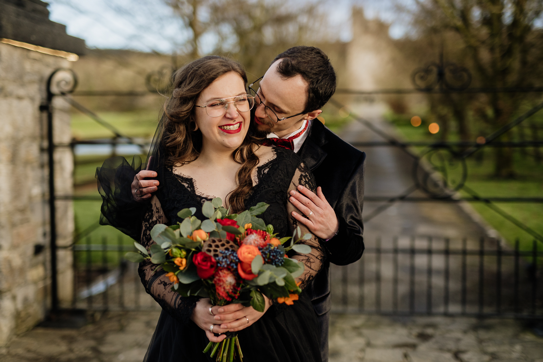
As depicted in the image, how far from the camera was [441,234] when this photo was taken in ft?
24.5

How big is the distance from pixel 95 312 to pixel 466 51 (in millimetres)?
10028

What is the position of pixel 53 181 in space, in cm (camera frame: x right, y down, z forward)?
(-215, 0, 413)

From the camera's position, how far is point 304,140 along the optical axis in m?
2.37

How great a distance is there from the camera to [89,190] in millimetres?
11602

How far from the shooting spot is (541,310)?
14.8 ft

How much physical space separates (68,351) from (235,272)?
3.09m

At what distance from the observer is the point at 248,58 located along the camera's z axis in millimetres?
8750

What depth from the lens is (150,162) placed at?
7.18ft

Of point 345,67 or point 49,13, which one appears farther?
point 345,67

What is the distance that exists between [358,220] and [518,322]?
3075 mm

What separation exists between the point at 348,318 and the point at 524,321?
68.7 inches

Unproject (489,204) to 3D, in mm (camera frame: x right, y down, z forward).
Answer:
(2357, 253, 4539)

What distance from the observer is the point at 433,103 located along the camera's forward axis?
1471 centimetres

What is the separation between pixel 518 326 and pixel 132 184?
4.02 metres

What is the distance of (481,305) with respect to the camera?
4281 mm

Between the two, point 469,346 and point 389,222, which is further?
point 389,222

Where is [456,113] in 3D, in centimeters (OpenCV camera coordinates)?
(579, -210, 1309)

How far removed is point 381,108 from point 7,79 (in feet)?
167

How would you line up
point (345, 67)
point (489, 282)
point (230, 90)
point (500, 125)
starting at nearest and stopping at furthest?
point (230, 90), point (489, 282), point (500, 125), point (345, 67)

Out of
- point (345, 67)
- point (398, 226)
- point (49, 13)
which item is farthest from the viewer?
point (345, 67)

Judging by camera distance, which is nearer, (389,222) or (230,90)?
(230,90)

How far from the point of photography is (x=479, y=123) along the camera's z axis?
586 inches
